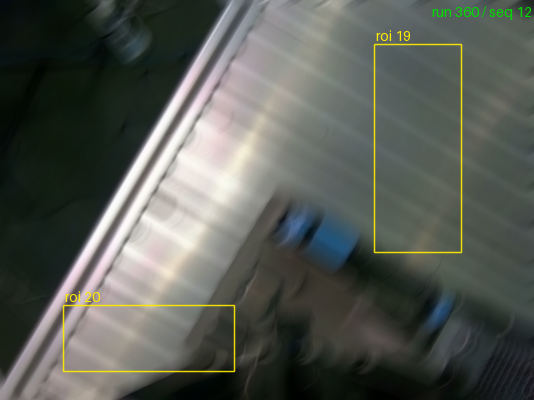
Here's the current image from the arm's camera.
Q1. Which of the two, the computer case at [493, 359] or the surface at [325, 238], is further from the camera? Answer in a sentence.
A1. The farther one is the computer case at [493, 359].

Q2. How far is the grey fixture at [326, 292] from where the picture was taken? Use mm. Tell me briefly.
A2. Somewhere near 364mm.

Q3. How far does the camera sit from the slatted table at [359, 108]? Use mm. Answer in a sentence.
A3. The depth is 379mm.

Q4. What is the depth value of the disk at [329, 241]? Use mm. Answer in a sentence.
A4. It's 214mm away.

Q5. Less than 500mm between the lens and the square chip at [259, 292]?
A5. yes

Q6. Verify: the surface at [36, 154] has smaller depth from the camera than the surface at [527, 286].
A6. no

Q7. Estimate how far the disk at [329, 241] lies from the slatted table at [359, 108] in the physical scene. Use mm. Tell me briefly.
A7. Around 224mm.

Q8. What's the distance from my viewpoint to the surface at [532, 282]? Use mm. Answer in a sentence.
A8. That's 379mm.

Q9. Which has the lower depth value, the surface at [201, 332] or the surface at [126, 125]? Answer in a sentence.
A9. It's the surface at [201, 332].

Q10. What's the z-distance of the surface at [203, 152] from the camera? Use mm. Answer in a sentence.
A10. The surface at [203, 152] sits about 375mm away.

